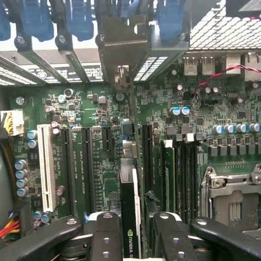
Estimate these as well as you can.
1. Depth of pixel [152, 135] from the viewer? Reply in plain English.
Roughly 21.8 centimeters from the viewpoint.
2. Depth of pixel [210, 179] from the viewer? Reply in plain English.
Roughly 22.9 centimeters from the viewpoint.
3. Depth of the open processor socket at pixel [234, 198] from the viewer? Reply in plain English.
Roughly 23.4 centimeters from the viewpoint.
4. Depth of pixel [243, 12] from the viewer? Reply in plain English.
Roughly 9.2 centimeters from the viewpoint.
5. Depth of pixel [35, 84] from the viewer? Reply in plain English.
Roughly 20.0 centimeters from the viewpoint.
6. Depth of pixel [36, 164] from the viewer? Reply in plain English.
Roughly 21.4 centimeters from the viewpoint.
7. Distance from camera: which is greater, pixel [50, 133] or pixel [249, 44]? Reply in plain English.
Pixel [50, 133], by depth.
